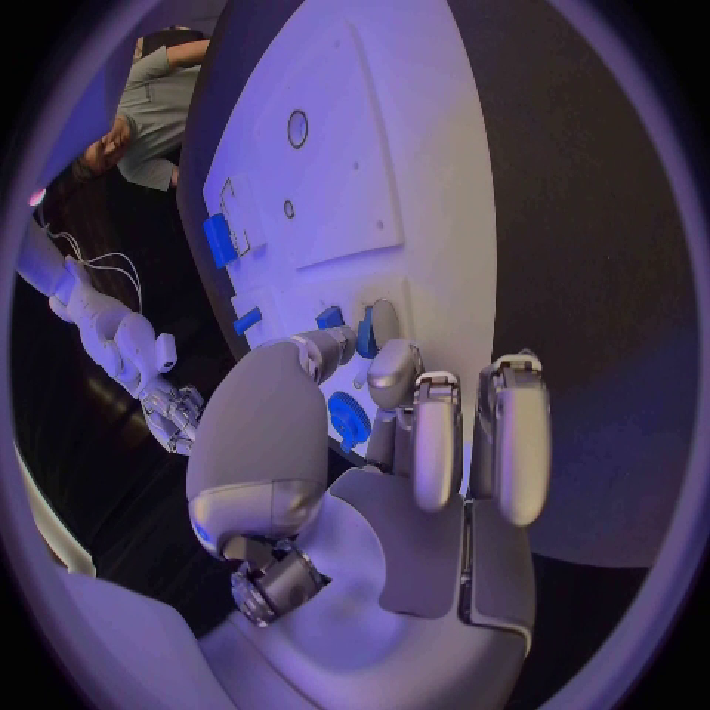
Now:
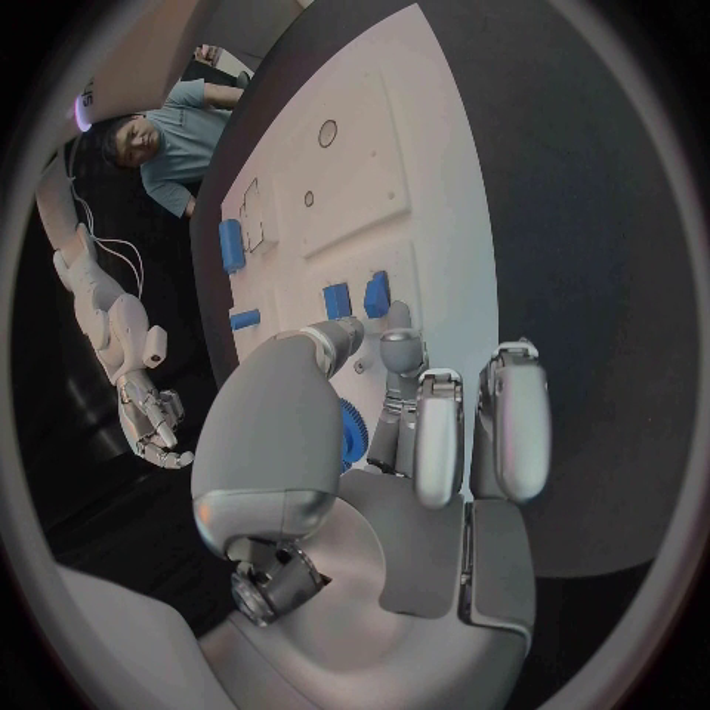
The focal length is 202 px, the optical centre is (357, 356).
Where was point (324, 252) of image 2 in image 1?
[314, 266]
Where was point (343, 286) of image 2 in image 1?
[336, 310]
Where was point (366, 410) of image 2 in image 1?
[367, 405]
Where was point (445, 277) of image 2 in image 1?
[441, 321]
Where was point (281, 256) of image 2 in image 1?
[272, 259]
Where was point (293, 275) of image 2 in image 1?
[287, 281]
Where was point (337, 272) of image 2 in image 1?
[330, 291]
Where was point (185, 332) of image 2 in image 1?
[192, 301]
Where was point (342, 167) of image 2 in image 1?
[321, 178]
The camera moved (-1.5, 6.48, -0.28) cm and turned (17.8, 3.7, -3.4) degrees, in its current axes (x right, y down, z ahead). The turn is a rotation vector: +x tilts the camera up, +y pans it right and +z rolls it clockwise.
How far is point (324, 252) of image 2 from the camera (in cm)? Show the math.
Same point in image 1: (314, 266)
Lens distortion: too large to triangulate
Estimated depth ≈ 17.4 cm
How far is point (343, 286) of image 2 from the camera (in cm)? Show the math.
Same point in image 1: (336, 310)
Lens distortion: too large to triangulate
Estimated depth ≈ 16.0 cm
